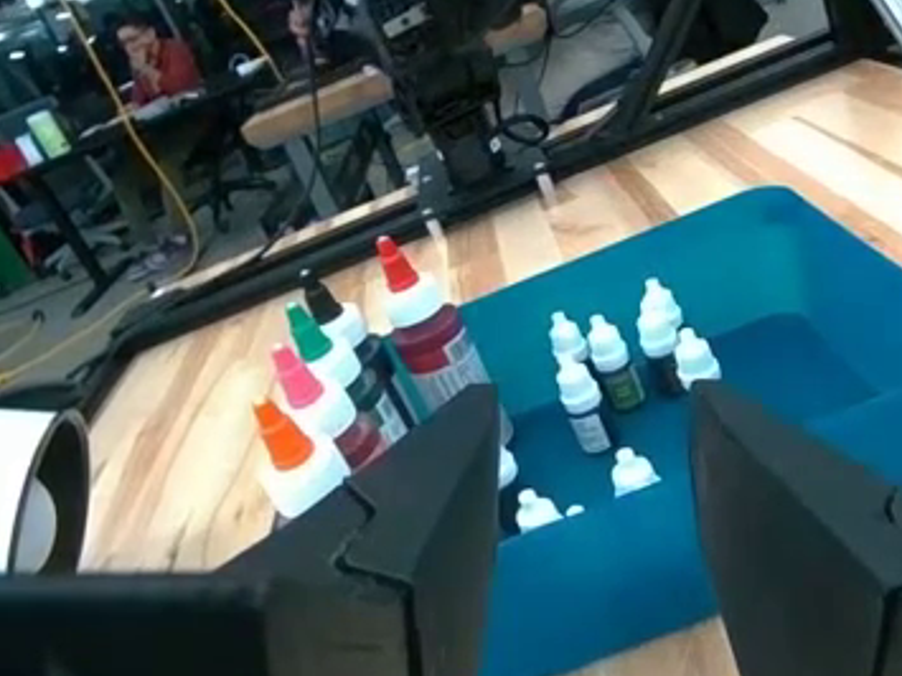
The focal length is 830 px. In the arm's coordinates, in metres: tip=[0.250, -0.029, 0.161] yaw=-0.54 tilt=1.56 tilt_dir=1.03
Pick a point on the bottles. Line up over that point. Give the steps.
Bottles: at (372, 364)
Going straight down, the gripper lands: below the picture
Gap right in the picture ≈ -0.113 m
Gap up in the picture ≈ 0.241 m
Picture right, in the arm's axes = (cos(yaw), sin(yaw)) = (cos(-0.54), sin(-0.54)) = (0.858, -0.514)
Picture up, in the arm's axes = (-sin(yaw), cos(yaw)) = (0.514, 0.858)
Move = gap right × picture right + gap up × picture up = -0.113 × (0.858, -0.514) + 0.241 × (0.514, 0.858) = (0.027, 0.265) m
Goal = tip + move = (0.250, -0.029) + (0.027, 0.265) = (0.277, 0.236) m
Length of the move = √(0.027² + 0.265²) = 0.266 m
Lined up before moving (within 0.02 m)? 0.266 ≥ 0.02, so no
